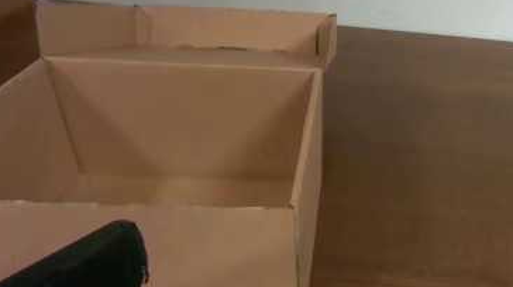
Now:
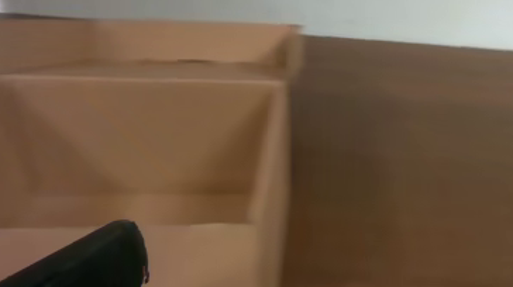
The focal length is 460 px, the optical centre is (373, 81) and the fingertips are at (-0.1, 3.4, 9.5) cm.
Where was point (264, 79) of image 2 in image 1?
[301, 67]
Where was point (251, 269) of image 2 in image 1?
[289, 254]
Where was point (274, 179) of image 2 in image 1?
[308, 166]
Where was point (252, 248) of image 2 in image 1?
[288, 233]
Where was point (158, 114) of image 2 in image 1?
[198, 99]
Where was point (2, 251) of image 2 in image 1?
[49, 225]
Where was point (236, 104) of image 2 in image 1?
[273, 91]
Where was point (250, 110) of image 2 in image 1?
[287, 97]
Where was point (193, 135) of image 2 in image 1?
[231, 121]
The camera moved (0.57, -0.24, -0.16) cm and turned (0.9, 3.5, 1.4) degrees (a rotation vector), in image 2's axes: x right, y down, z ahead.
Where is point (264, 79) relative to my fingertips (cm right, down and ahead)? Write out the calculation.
In image 1: (301, 67)
Lens distortion: small
Without the rotation = (301, 67) rotated by (-0.9, -3.5, -1.4) degrees = (272, 76)
Disparity in x = 272 - 264 = 8 px, too small to triangulate
Estimated depth ≈ 31.4 cm
Right of the camera = (x - centre x) × depth / focal length = (264 - 373) × 31.4 / 460 = -7.4 cm
Down from the camera = (y - centre y) × depth / focal length = (79 - 81) × 31.4 / 460 = -0.1 cm
From the fingertips = (right, down, depth) - fingertips = (-7.4, -0.1, 31.4) - (-0.1, 3.4, 9.5) = (-7.3, -3.5, 21.9) cm
Would closing now pinch that exact spot? no
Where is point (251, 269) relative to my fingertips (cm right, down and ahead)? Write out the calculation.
In image 1: (289, 254)
Lens distortion: small
Without the rotation = (289, 254) rotated by (-0.9, -3.5, -1.4) degrees = (263, 267)
Disparity in x = 263 - 251 = 12 px
Pixels from centre = 263 - 373 = -110 px
Depth = (focal length × move right - pixels from centre × move ahead) / disparity = (460 × 0.57 - (-110) × (-0.16)) / 12 = (262.2 - 17.6) / 12 = 244.6 / 12 = 20.4 cm
Right of the camera = (x - centre x) × depth / focal length = (251 - 373) × 20.4 / 460 = -5.4 cm
Down from the camera = (y - centre y) × depth / focal length = (269 - 81) × 20.4 / 460 = 8.3 cm
From the fingertips = (right, down, depth) - fingertips = (-5.4, 8.3, 20.4) - (-0.1, 3.4, 9.5) = (-5.3, 4.9, 10.9) cm
Would closing now pinch that exact spot? no
